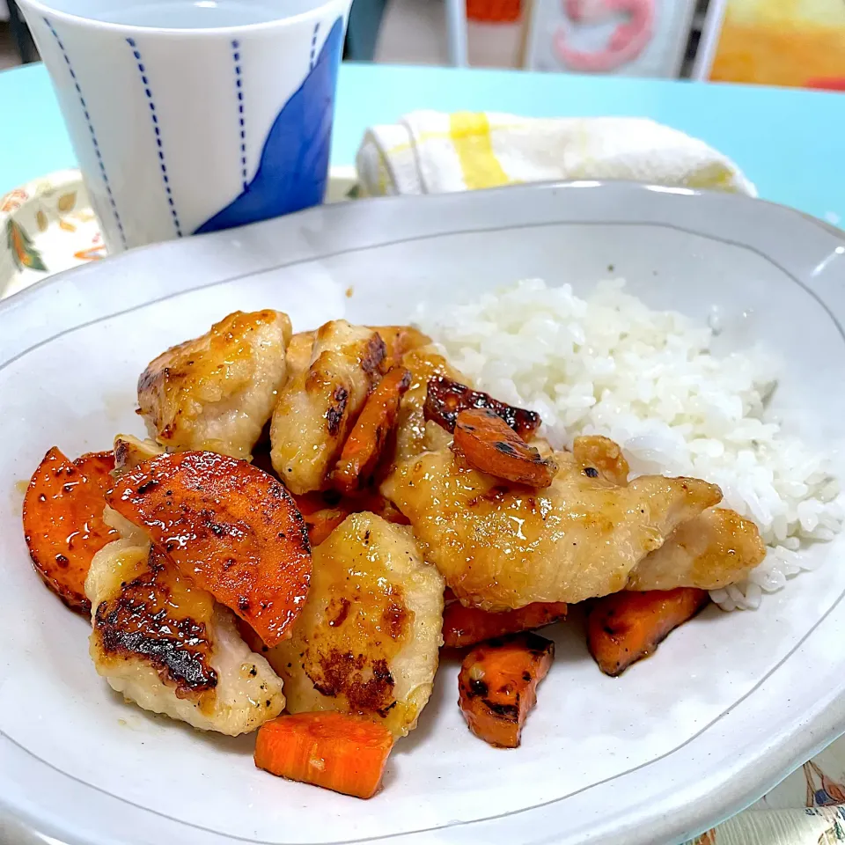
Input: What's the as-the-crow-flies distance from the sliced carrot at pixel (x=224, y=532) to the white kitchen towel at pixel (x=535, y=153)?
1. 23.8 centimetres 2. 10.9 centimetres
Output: 1
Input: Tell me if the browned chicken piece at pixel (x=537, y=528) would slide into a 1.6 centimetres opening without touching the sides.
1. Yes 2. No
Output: 2
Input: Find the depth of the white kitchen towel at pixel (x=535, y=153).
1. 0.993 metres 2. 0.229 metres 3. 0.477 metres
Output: 3
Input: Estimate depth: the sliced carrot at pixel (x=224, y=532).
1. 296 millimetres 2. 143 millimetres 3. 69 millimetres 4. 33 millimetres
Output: 1
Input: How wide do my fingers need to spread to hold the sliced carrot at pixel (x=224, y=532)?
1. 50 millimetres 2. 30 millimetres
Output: 2
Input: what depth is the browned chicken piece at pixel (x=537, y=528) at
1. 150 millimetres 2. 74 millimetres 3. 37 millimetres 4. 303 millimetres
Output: 4
